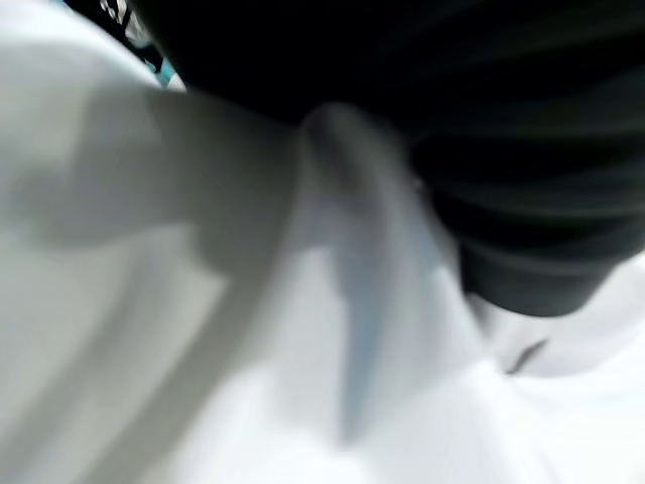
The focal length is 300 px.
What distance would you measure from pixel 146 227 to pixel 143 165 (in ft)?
0.090

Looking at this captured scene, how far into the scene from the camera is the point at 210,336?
0.074 m

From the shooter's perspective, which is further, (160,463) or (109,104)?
(109,104)

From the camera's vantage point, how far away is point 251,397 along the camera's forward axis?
6.6 centimetres

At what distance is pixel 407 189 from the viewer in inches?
3.13

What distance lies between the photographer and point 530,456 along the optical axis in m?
0.071

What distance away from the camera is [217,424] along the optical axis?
0.062 m

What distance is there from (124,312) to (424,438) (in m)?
0.076

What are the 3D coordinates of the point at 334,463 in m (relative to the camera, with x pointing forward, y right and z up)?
(0.064, 0.001, -0.044)

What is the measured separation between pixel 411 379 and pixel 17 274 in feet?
0.333

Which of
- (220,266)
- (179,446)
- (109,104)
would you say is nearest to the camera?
(179,446)

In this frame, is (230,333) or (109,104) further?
(109,104)

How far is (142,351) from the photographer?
0.238ft

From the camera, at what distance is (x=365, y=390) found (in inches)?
2.81

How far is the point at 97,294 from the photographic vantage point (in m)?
0.076

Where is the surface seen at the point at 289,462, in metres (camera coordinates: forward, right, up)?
(0.062, -0.008, -0.043)

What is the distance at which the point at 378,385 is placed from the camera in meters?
0.072

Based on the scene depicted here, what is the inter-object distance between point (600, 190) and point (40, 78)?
0.165 m

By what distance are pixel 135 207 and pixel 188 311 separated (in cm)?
3.5

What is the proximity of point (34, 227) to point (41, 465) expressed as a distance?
2.23 inches

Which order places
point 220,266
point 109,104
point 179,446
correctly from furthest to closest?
point 109,104
point 220,266
point 179,446

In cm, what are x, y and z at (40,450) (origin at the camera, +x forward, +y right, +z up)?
(6.4, -6.2, -4.2)

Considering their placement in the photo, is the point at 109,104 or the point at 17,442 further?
the point at 109,104
